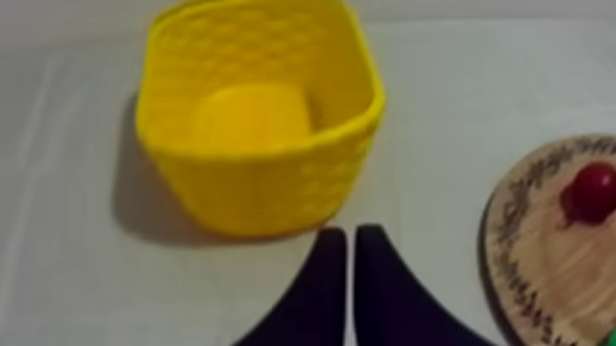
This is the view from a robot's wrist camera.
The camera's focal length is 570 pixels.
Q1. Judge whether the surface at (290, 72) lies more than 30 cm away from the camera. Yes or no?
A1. yes

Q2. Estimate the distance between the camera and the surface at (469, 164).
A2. 56.3 cm

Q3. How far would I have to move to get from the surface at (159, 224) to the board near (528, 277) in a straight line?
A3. 32.9 cm

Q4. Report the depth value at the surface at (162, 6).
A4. 70.8 cm

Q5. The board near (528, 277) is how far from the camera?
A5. 44.5 cm

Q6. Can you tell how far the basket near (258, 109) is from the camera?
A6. 59.6 cm

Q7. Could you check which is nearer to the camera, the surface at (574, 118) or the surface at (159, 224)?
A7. the surface at (159, 224)

